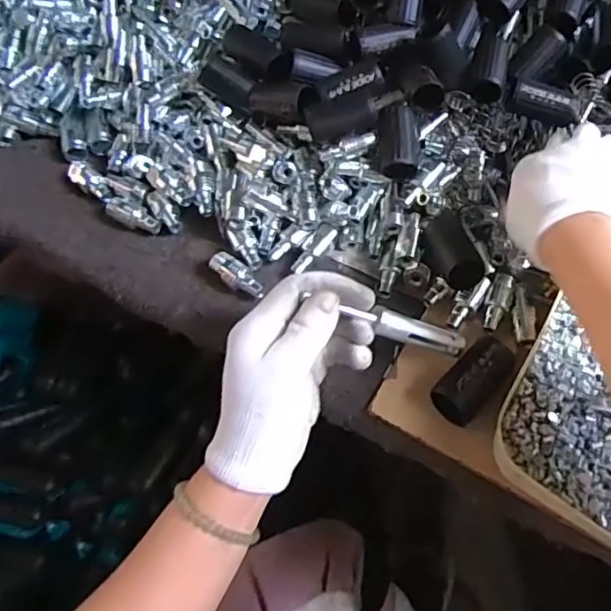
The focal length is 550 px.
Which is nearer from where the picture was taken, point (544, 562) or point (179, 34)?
point (179, 34)

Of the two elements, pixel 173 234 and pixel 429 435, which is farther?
pixel 173 234

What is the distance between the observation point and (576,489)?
1.107 feet

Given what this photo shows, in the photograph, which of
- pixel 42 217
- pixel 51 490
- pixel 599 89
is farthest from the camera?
pixel 51 490

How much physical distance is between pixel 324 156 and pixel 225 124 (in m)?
0.120

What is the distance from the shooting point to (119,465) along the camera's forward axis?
2.556 feet

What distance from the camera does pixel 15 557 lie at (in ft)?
2.431

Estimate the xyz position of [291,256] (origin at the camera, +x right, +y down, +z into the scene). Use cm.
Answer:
(-1.0, -4.5, 49.6)

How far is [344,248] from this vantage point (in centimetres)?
50.0

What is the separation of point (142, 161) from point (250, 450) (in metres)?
0.312

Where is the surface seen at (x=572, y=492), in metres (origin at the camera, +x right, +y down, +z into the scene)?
(0.162, 0.110, 0.337)

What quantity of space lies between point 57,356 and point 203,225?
34.8 centimetres

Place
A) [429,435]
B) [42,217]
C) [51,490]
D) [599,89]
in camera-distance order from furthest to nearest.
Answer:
[51,490] > [42,217] > [599,89] > [429,435]

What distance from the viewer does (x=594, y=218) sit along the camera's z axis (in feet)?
1.081

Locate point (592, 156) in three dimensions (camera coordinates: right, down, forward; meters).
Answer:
(0.220, -0.113, 0.383)

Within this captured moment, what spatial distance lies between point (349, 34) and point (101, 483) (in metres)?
0.608

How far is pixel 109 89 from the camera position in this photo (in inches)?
22.66

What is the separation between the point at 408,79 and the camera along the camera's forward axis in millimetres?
484

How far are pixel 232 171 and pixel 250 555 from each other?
331 mm

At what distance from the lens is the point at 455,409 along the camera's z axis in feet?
1.289

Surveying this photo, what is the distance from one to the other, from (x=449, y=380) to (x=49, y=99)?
1.616ft

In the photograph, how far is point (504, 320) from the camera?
0.433 m

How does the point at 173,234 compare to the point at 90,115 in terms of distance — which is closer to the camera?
the point at 173,234
